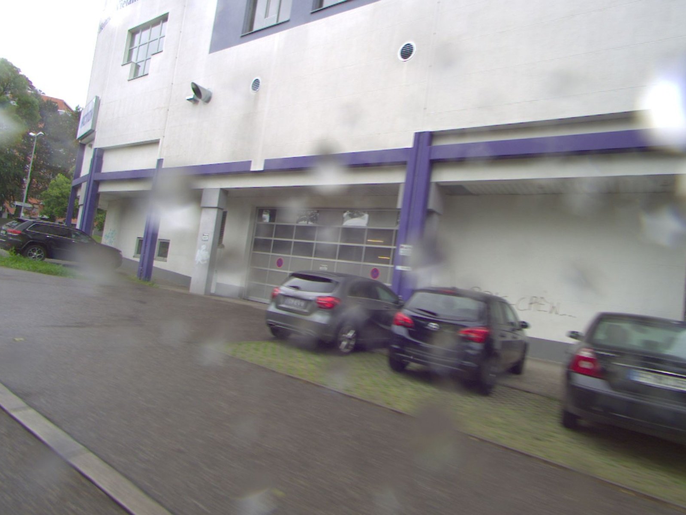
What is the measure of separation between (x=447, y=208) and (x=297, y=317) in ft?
26.2

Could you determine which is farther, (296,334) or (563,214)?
(563,214)

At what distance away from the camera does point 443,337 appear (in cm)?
617

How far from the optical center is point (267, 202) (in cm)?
1906

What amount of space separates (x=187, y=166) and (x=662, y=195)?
17593 mm

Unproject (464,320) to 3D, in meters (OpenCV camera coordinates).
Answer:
(1.78, 0.89, 6.08)

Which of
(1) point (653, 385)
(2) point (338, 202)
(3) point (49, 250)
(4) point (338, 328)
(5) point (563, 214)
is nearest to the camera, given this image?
(1) point (653, 385)

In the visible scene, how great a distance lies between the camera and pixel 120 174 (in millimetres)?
22779

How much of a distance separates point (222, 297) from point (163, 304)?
699cm

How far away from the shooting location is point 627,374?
13.5 ft

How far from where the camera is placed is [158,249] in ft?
78.4

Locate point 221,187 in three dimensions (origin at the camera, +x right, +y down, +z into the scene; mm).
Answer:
(-5132, -2840, 18207)

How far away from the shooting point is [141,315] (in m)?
9.28

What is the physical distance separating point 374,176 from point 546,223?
534 centimetres

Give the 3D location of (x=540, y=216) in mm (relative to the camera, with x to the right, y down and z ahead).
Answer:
(5793, -1164, 12145)

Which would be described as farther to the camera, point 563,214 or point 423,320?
point 563,214

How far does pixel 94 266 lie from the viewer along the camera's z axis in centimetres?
2004

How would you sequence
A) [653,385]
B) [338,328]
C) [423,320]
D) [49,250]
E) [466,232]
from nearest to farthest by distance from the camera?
[653,385] < [423,320] < [338,328] < [466,232] < [49,250]

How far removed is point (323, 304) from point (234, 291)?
1286 cm

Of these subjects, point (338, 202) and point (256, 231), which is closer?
point (338, 202)

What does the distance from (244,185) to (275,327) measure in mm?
10621

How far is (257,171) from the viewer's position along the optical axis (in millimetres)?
16465

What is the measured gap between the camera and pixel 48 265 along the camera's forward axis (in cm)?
1757
